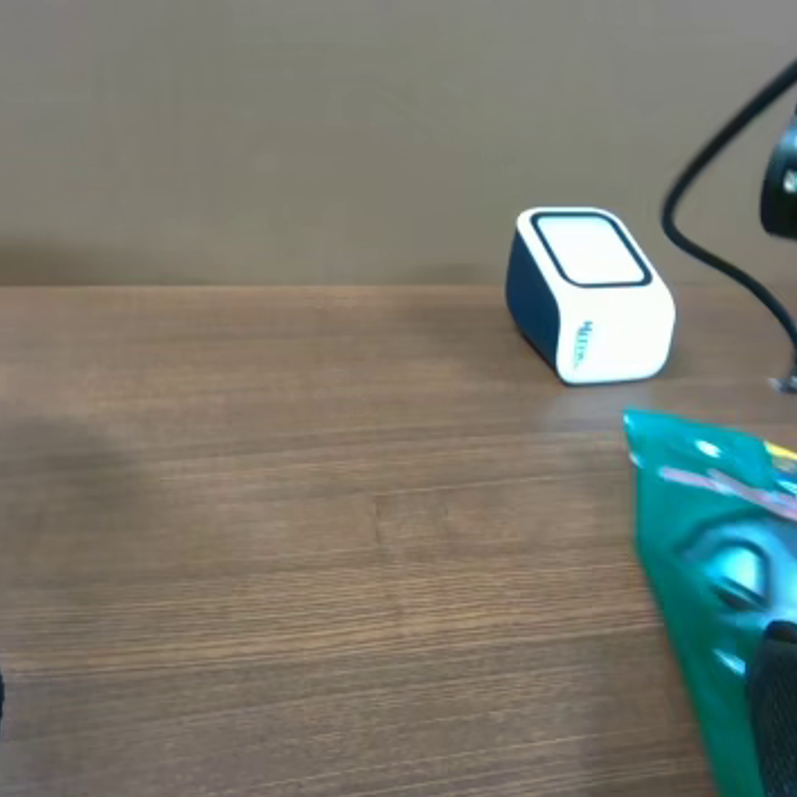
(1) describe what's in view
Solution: A brown wood-grain surface against a plain greyish-beige wall, mostly empty on the left. A boxy device sits near the back, with a shiny pouch in front of it at the right edge. A black cable curves down at the upper right, and dark parts poke in at the edges.
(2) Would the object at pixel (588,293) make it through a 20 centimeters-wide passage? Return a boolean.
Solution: true
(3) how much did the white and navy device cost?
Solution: Can't tell its price from the photo.
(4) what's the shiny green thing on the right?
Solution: It looks like a glossy plastic pouch or packet, partly cut off by the frame.
